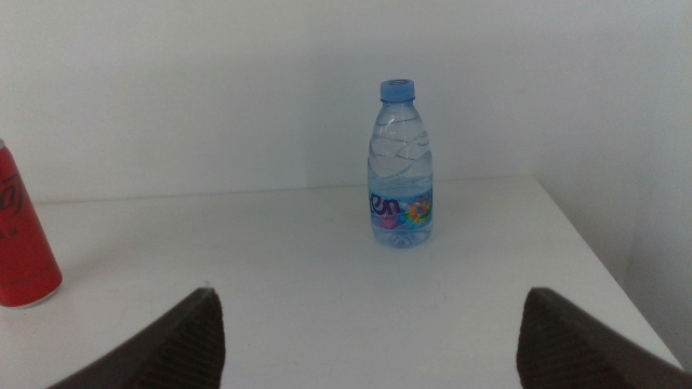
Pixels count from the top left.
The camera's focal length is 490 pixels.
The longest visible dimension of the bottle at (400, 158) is 6.5 in.
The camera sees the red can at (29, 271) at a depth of 18.0 in.
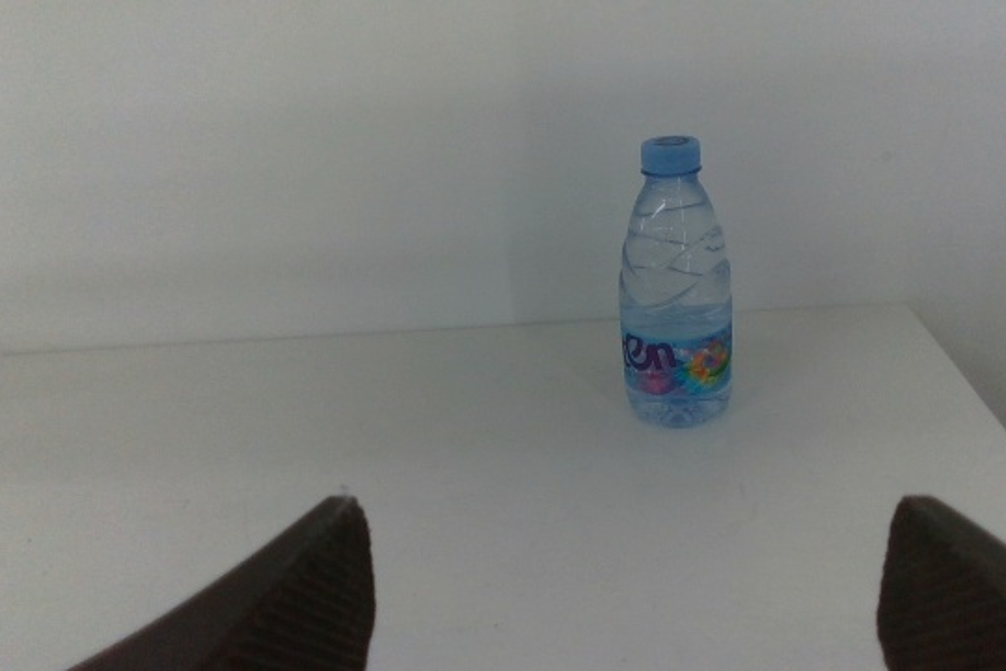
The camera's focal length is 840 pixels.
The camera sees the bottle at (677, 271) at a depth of 18.2 in.
